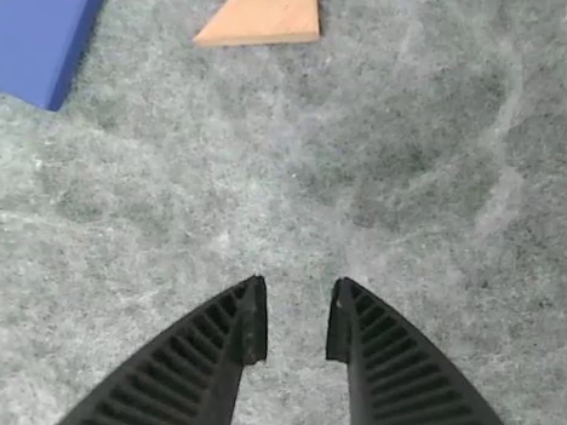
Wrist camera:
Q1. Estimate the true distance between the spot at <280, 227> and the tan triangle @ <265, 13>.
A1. Around 0.061 m

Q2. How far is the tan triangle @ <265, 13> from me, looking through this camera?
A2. Around 0.150 m

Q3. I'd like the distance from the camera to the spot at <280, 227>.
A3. Around 0.165 m

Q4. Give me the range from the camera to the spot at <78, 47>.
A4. Around 0.162 m

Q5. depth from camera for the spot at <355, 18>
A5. Around 0.156 m

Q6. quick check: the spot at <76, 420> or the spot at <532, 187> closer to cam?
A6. The spot at <76, 420>

